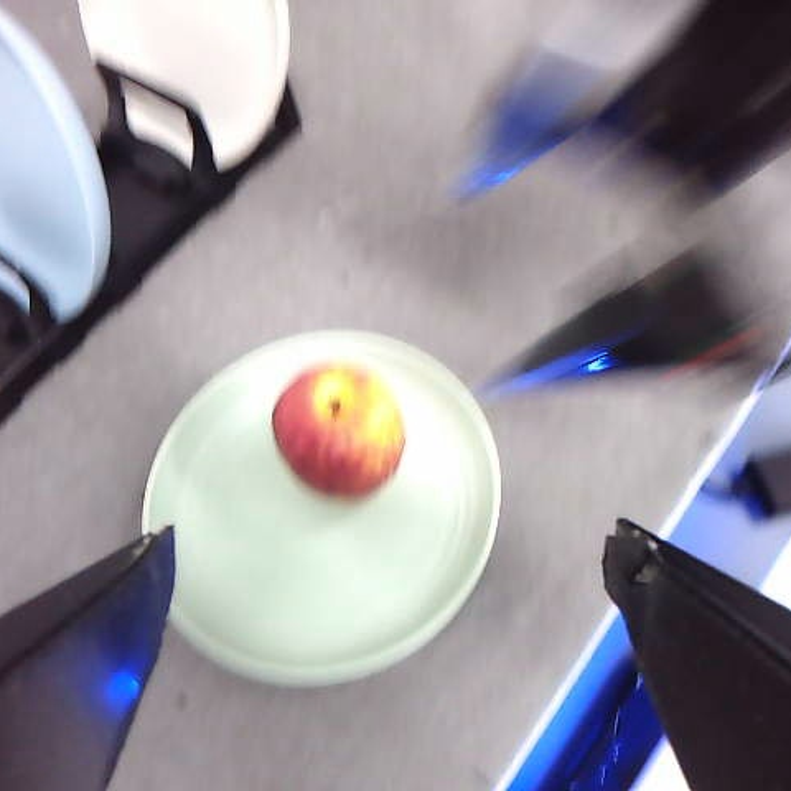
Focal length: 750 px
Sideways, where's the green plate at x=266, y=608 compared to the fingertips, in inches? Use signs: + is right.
-2.7
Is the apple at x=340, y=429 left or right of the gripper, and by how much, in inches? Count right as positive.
-1.0
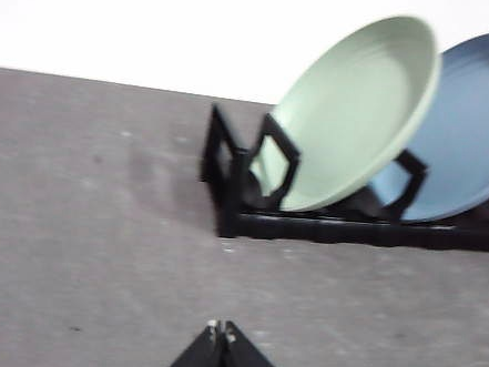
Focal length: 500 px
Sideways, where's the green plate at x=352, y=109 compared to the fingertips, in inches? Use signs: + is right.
4.9
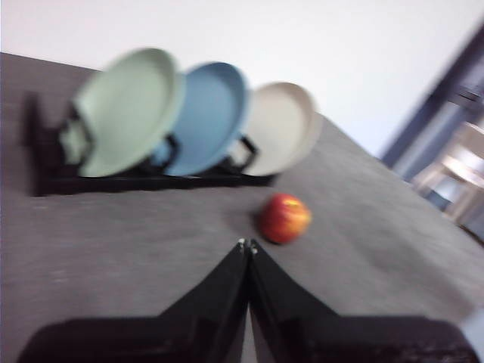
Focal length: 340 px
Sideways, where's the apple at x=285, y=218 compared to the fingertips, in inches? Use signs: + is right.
2.2
